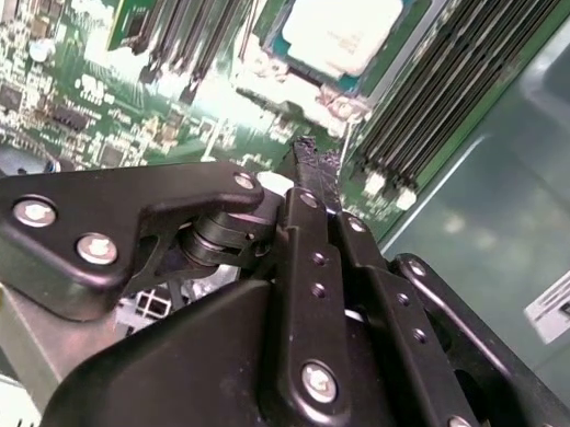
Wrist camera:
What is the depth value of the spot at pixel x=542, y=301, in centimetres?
15.4 cm
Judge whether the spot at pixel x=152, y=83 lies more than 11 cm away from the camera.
Yep
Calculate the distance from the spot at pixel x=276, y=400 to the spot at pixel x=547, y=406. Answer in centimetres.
6.4 cm
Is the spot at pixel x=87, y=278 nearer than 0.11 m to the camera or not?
Yep
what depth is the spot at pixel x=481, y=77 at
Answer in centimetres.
21.2 cm
